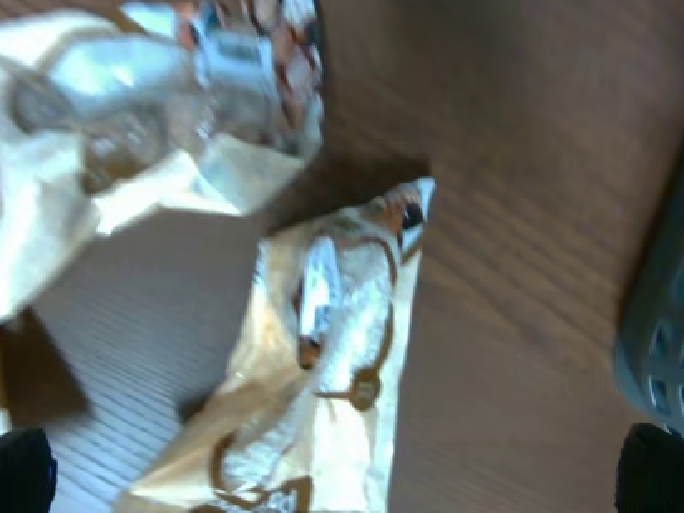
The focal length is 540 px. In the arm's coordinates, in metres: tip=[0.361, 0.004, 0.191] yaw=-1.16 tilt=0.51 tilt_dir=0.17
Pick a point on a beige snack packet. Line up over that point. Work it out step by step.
Beige snack packet: pixel (261, 493)
Spot straight below the gripper: (259, 348)
Gap right in the picture ~ 0.001 m
Gap up in the picture ~ -0.069 m
Picture right, in the arm's axes = (cos(yaw), sin(yaw)) = (cos(-1.16), sin(-1.16)) = (0.399, -0.917)
Picture up, in the arm's axes = (-sin(yaw), cos(yaw)) = (0.917, 0.399)
Move = gap right * picture right + gap up * picture up = 0.001 * (0.399, -0.917) + (-0.069) * (0.917, 0.399) = (-0.063, -0.028) m
New position = tip + move = (0.361, 0.004) + (-0.063, -0.028) = (0.298, -0.024) m
Length of the move = sqrt((-0.063)**2 + (-0.028)**2) = 0.069 m
Lined up already (within 0.02 m)? 0.069 >= 0.02, so no
